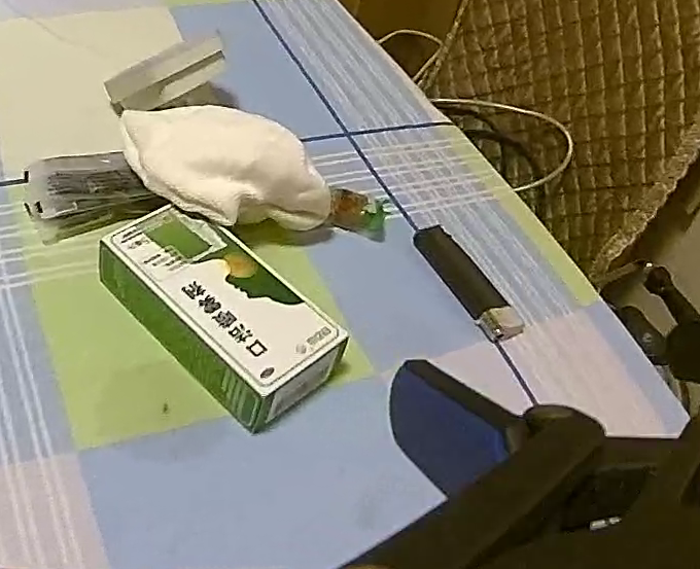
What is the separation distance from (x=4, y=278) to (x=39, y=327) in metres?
0.036

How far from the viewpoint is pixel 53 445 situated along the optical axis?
30.7 cm

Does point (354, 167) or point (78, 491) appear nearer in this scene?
point (78, 491)

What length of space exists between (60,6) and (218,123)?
23.7 centimetres

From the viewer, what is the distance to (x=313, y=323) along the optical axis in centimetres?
35.2

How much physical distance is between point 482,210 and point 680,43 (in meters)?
0.459

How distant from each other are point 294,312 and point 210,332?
42 mm

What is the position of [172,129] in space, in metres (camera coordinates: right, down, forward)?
(-0.091, -0.080, 0.385)

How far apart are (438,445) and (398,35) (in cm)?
108.7

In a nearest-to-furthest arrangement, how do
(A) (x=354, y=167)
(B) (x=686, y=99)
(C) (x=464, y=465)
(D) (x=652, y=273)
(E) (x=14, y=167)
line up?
(C) (x=464, y=465), (E) (x=14, y=167), (A) (x=354, y=167), (D) (x=652, y=273), (B) (x=686, y=99)

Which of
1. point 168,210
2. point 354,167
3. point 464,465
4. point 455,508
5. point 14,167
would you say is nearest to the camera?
point 455,508

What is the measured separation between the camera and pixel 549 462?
0.090 meters

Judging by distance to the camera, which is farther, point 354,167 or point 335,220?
point 354,167

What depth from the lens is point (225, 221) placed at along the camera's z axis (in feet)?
1.233

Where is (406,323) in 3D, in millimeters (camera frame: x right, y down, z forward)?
(30, 21, 409)

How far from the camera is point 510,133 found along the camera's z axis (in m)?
1.029

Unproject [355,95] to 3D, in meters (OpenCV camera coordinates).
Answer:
(0.006, -0.133, 0.538)

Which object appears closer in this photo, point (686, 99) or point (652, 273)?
point (652, 273)

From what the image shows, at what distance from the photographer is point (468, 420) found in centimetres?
11.2

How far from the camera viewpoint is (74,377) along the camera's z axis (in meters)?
0.332

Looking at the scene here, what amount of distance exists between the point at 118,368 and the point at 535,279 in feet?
0.822

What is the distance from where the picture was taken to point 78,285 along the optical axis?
0.367m

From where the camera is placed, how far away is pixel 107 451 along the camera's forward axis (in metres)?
0.313
